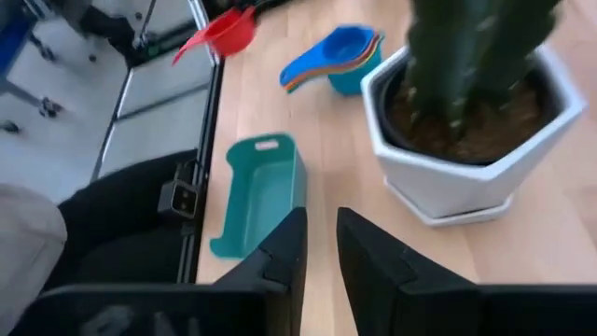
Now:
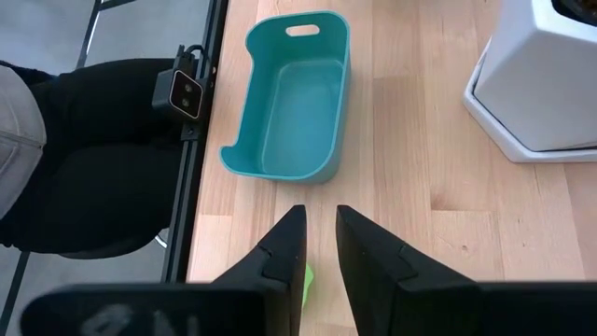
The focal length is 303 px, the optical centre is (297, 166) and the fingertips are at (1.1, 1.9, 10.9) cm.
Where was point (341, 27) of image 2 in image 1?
[291, 142]
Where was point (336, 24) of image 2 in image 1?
[287, 140]
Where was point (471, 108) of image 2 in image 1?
[391, 191]
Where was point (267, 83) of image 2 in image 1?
[245, 182]
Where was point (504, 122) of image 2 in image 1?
[410, 200]
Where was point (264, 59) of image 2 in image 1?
[241, 166]
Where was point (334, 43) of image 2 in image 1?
[289, 151]
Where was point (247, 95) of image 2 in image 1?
[230, 195]
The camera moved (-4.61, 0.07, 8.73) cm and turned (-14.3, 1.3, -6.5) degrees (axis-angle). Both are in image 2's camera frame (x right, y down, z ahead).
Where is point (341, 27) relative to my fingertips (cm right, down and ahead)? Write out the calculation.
Same point in image 1: (291, 142)
Lens distortion: small
Corrected for the turn = (291, 142) rotated by (14.3, -1.3, 6.5) degrees = (291, 62)
Disparity in x = 291 - 341 = -50 px
Pixels from centre = 291 - 297 = -6 px
Depth = (focal length * move right - pixels from centre * move ahead) / disparity = (303 * (-4.61) - (-6) * 8.73) / (-50) = (-1396.83 - (-52.38)) / (-50) = -1344.45 / (-50) = 26.9 cm
Right of the camera = (x - centre x) * depth / focal length = (341 - 297) * 26.9 / 303 = 3.9 cm
Down from the camera = (y - centre y) * depth / focal length = (27 - 166) * 26.9 / 303 = -12.3 cm
From the fingertips = (right, down, depth) - fingertips = (3.9, -12.3, 26.9) - (1.1, 1.9, 10.9) = (2.8, -14.2, 16.0) cm
Between the fingers? no
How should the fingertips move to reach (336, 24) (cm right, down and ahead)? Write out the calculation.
Same point in image 1: (287, 140)
Lens distortion: small
Corrected for the turn = (287, 140) rotated by (14.3, -1.3, 6.5) degrees = (287, 59)
Disparity in x = 287 - 336 = -49 px
Pixels from centre = 287 - 297 = -10 px
Depth = (focal length * move right - pixels from centre * move ahead) / disparity = (303 * (-4.61) - (-10) * 8.73) / (-49) = (-1396.83 - (-87.3)) / (-49) = -1309.53 / (-49) = 26.7 cm
Right of the camera = (x - centre x) * depth / focal length = (336 - 297) * 26.7 / 303 = 3.4 cm
Down from the camera = (y - centre y) * depth / focal length = (24 - 166) * 26.7 / 303 = -12.5 cm
From the fingertips = (right, down, depth) - fingertips = (3.4, -12.5, 26.7) - (1.1, 1.9, 10.9) = (2.3, -14.4, 15.8) cm
Between the fingers? no
